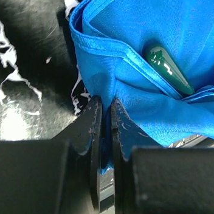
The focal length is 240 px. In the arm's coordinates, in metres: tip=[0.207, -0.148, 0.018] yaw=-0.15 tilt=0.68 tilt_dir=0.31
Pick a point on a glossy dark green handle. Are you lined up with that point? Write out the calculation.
Glossy dark green handle: pixel (168, 69)
Going straight down, the gripper lands at: (99, 93)
Gap right in the image ≈ 0.050 m
Gap up in the image ≈ 0.008 m
Image right, in the arm's axes = (cos(yaw), sin(yaw)) = (cos(-0.15), sin(-0.15)) = (0.989, -0.149)
Image up, in the arm's axes = (-sin(yaw), cos(yaw)) = (0.149, 0.989)
Move = gap right × image right + gap up × image up = 0.050 × (0.989, -0.149) + 0.008 × (0.149, 0.989) = (0.051, 0.000) m
Target = tip + move = (0.207, -0.148) + (0.051, 0.000) = (0.258, -0.148) m
Length of the move = √(0.051² + 0.000²) = 0.051 m
Lined up (within 0.02 m)? 0.051 ≥ 0.02, so no
